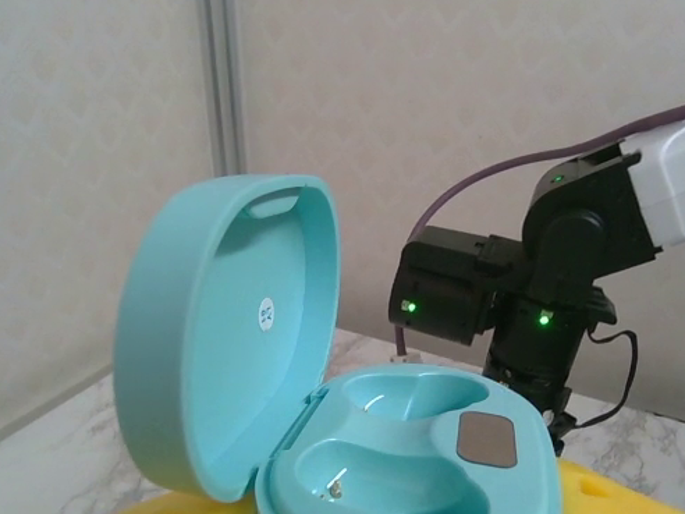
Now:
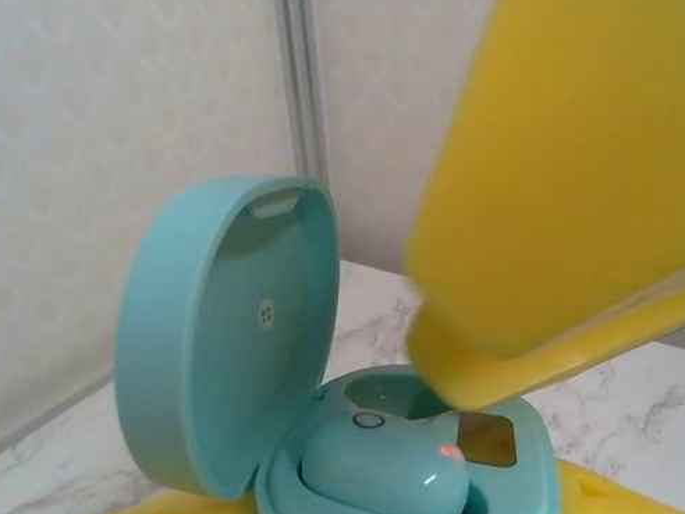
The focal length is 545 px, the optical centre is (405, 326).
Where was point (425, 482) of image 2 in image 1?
moved
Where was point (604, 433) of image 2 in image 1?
hidden
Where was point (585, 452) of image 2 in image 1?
hidden
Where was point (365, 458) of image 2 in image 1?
moved
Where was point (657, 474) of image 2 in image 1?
hidden
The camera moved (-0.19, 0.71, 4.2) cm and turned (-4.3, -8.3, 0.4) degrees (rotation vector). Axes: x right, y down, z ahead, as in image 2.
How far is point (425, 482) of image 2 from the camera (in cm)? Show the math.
In image 1: it moved, so can't triangulate
Estimated depth ~ 6.2 cm
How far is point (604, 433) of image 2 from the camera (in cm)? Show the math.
In image 1: hidden, so can't triangulate
Estimated depth ~ 50.1 cm
